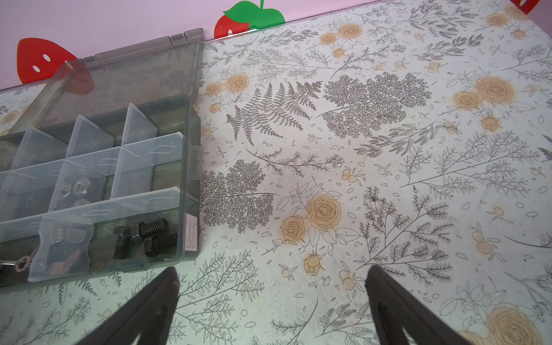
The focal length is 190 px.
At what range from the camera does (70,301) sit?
0.740 feet

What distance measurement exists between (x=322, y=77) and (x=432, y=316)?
0.996 ft

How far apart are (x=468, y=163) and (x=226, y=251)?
298 millimetres

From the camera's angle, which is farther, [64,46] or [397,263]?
[64,46]

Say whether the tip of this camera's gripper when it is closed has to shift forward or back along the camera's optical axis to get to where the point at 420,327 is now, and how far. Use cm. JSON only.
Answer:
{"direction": "back", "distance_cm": 3.3}

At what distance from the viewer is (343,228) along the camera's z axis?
0.711 ft

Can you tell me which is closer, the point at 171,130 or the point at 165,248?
the point at 165,248

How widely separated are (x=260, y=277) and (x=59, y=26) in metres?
0.542

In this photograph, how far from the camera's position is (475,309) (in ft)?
0.576

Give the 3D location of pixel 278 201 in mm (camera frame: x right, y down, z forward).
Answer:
(7, 40, 238)

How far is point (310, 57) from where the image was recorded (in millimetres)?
328

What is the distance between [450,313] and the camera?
17.7 cm

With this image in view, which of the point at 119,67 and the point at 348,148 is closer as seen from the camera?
the point at 348,148

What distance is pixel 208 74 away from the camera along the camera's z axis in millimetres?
344

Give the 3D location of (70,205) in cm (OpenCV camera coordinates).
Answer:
(-23.9, 4.3, 22.8)

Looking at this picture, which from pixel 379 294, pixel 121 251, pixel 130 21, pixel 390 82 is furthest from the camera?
pixel 130 21

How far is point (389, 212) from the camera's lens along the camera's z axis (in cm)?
21.7

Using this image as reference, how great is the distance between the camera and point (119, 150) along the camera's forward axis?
0.764ft

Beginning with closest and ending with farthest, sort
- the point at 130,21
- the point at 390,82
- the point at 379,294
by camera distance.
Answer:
the point at 379,294 → the point at 390,82 → the point at 130,21

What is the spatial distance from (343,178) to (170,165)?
0.237 m

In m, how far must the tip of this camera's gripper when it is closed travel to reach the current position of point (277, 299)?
0.130

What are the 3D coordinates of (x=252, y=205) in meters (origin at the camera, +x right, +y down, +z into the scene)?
(-0.026, 0.045, 0.241)

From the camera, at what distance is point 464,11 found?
322 millimetres

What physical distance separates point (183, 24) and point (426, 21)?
438 mm

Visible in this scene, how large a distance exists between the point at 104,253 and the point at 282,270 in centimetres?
22.1

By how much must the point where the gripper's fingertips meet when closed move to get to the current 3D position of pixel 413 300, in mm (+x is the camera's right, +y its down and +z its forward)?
(52, -5, -24)

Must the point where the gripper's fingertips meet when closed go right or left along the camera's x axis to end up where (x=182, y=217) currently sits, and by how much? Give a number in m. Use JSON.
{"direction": "left", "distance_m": 0.090}
